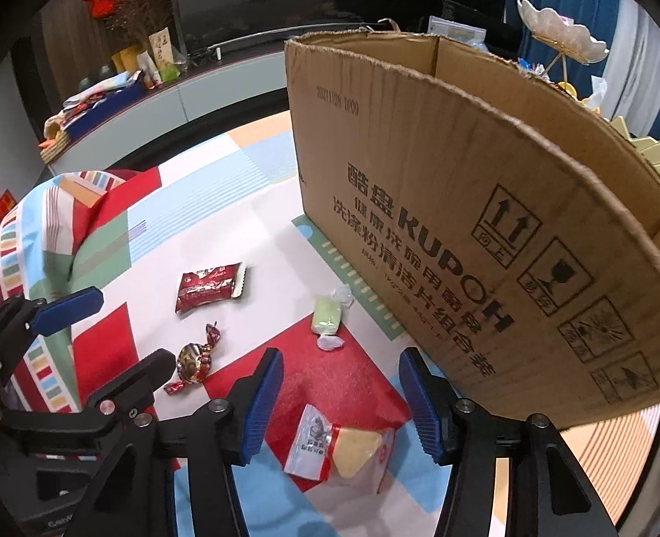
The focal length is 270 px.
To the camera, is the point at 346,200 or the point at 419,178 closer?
the point at 419,178

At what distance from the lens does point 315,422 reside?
135mm

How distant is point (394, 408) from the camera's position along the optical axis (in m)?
0.148

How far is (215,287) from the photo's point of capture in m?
0.180

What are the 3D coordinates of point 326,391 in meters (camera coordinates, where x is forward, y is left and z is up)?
(0.156, 0.003, -0.076)

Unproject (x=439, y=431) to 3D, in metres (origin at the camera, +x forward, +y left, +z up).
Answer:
(0.067, -0.033, -0.050)

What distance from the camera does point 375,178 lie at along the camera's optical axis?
0.115m

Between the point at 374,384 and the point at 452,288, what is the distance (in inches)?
3.40

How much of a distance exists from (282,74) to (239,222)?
1.153m

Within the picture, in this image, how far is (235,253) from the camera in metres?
0.219

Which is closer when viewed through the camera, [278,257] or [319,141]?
[319,141]

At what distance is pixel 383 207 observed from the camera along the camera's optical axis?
0.400 ft

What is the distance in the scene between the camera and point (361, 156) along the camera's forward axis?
114 mm

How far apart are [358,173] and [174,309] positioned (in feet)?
0.566

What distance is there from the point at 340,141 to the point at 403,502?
0.671ft

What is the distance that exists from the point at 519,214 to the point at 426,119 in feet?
0.131

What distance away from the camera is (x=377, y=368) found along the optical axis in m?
0.163

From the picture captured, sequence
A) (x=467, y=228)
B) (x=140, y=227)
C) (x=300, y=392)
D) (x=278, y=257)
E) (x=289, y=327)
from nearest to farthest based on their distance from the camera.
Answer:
(x=467, y=228) < (x=300, y=392) < (x=289, y=327) < (x=278, y=257) < (x=140, y=227)

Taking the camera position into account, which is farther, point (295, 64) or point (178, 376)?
point (178, 376)

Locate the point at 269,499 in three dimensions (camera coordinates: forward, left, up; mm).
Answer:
(115, 39, -138)

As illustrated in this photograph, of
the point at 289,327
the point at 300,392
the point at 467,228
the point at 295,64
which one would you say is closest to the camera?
the point at 467,228

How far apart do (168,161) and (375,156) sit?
13.77 inches

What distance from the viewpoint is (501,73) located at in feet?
0.429
